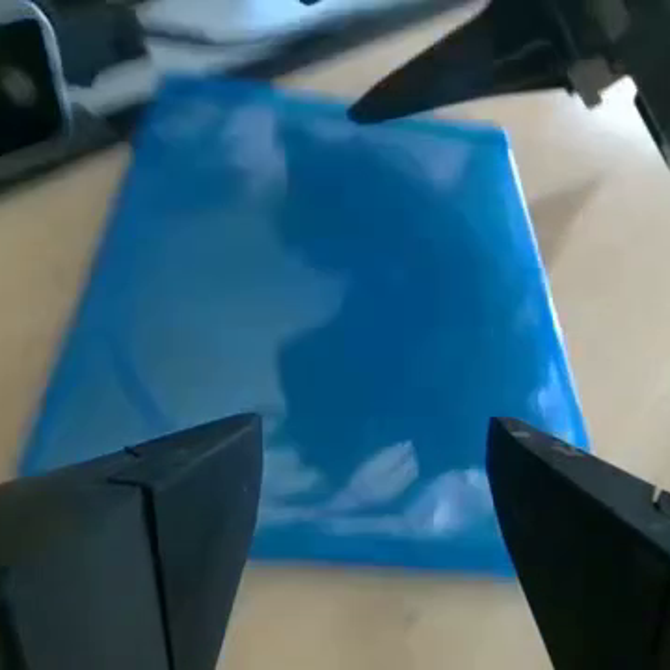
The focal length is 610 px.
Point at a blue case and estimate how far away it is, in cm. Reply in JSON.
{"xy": [315, 382], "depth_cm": 16.2}
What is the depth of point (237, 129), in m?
0.221
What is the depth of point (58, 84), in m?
0.179
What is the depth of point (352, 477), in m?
0.149
